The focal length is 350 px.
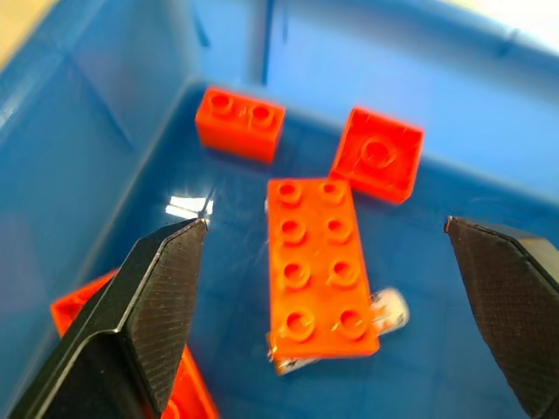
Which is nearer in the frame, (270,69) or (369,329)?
(369,329)

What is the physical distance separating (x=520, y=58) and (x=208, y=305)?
14.0cm

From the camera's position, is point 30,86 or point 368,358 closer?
point 30,86

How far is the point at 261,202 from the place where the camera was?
15.3cm

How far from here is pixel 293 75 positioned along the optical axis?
159 mm

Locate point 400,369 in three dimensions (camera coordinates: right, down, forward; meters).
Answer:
(0.047, 0.060, 0.128)

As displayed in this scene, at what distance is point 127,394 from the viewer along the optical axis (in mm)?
61

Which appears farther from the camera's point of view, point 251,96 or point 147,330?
point 251,96

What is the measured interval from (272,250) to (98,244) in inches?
2.83

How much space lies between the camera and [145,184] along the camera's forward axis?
151 mm

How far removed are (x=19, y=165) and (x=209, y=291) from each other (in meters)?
0.076

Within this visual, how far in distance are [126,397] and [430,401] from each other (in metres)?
0.110

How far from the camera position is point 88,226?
133 mm

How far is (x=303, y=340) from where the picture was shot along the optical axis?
0.354ft

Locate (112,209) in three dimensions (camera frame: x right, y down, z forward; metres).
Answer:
(-0.068, 0.000, 0.143)

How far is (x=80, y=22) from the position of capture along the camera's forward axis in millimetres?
104

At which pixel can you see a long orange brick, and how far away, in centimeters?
(318, 271), 11.9 centimeters

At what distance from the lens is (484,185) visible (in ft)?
0.540
